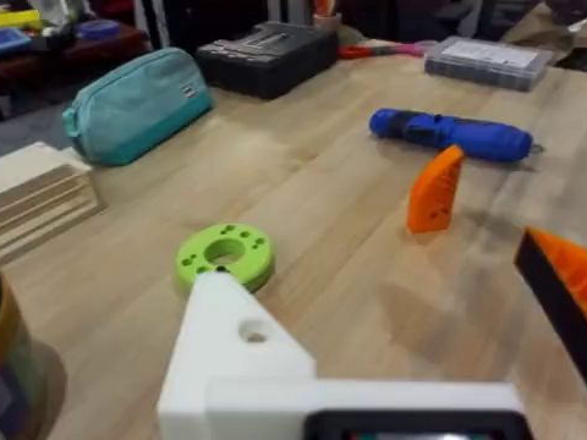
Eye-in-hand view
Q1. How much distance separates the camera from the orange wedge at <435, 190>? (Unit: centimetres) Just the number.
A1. 42.1

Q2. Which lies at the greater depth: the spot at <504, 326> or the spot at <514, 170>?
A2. spot at <514, 170>

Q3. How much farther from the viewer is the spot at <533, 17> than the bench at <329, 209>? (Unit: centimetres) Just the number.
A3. 85.8

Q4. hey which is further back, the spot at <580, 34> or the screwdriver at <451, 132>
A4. spot at <580, 34>

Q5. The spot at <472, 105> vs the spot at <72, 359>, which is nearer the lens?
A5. spot at <72, 359>

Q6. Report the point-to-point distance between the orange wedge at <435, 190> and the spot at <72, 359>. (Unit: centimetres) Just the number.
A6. 34.3

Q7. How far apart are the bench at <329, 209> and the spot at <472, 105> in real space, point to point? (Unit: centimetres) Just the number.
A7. 35.6

